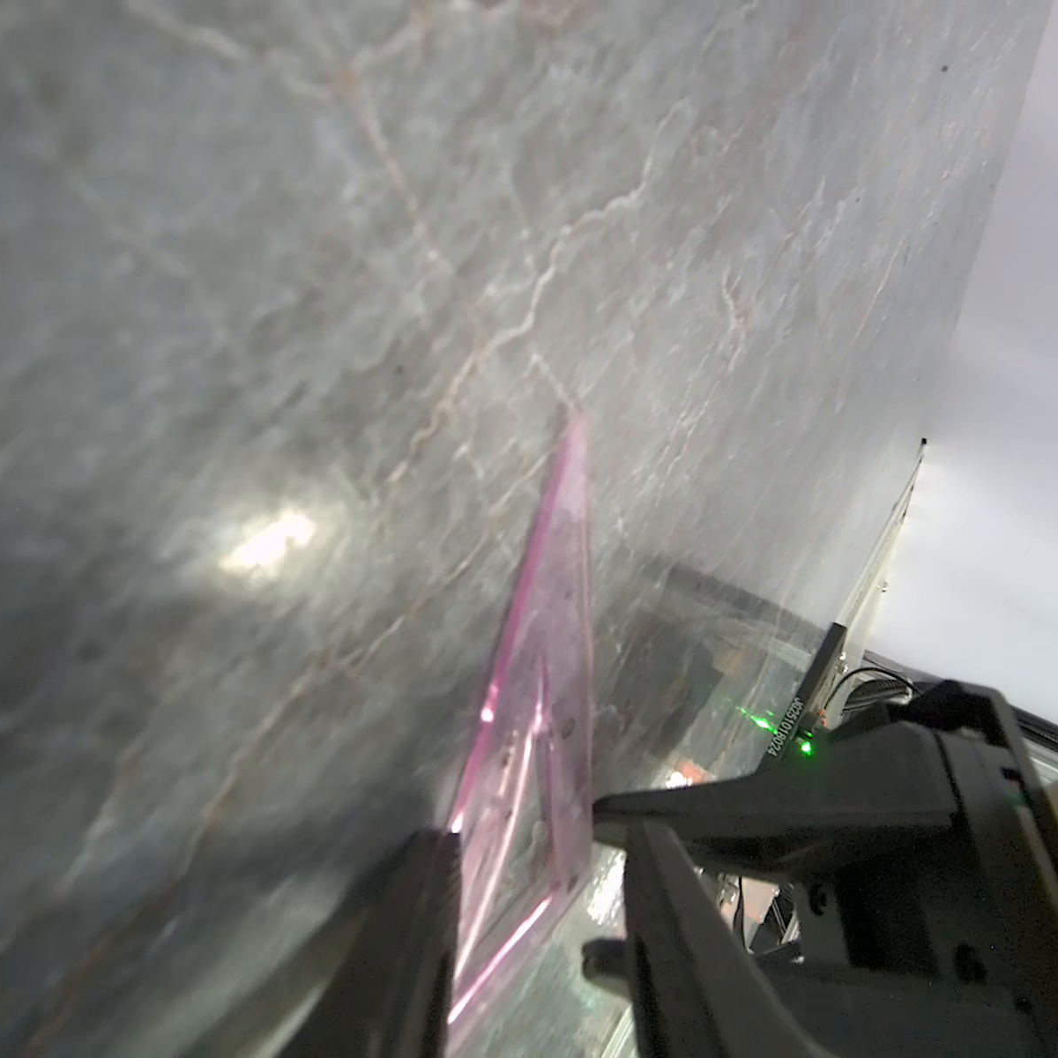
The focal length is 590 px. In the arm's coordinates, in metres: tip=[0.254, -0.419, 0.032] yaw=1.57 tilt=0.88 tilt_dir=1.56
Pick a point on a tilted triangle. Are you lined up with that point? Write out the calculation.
Tilted triangle: at (548, 659)
Spot straight below the gripper: (472, 811)
Offset right in the picture ≈ 0.020 m
Offset up in the picture ≈ 0.018 m
Picture right, in the arm's axes = (cos(yaw), sin(yaw)) = (cos(1.57), sin(1.57)) = (0.001, 1.000)
Picture up, in the arm's axes = (-sin(yaw), cos(yaw)) = (-1.000, 0.001)
Move = offset right × picture right + offset up × picture up = 0.020 × (0.001, 1.000) + 0.018 × (-1.000, 0.001) = (-0.018, 0.020) m
Target = tip + move = (0.254, -0.419) + (-0.018, 0.020) = (0.236, -0.399) m
Length of the move = √((-0.018)² + 0.020²) = 0.027 m
Lined up (within 0.02 m)? 0.027 ≥ 0.02, so no
